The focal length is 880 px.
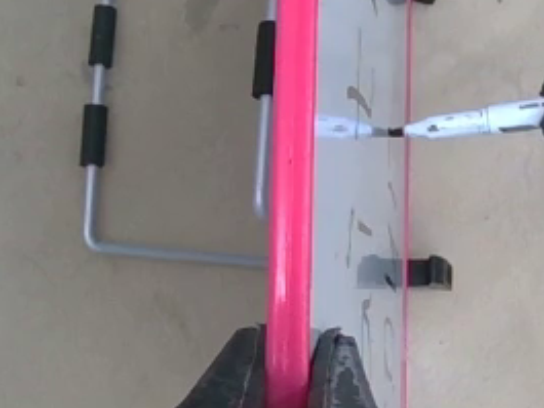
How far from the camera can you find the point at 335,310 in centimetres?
15.1

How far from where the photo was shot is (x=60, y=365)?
0.370 m

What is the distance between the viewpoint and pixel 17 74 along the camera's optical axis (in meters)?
0.377

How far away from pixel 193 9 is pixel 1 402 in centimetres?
19.1

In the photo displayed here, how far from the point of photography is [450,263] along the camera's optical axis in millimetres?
447

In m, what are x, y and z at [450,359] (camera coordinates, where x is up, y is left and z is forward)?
(-0.079, -0.091, 0.441)

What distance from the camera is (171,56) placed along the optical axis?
40.4 cm

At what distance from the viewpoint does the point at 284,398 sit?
0.383 feet

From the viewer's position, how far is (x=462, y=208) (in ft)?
1.491

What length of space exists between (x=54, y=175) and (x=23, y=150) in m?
0.016

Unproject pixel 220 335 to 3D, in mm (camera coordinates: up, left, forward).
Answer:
(-59, 22, 397)

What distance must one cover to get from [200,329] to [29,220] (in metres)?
0.086

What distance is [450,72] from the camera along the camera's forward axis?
18.15 inches

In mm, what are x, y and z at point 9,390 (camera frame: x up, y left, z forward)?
(-75, 104, 361)

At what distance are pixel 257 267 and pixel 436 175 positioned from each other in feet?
0.361

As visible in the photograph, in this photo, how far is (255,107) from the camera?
0.417 meters

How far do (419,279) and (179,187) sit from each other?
12.6 cm
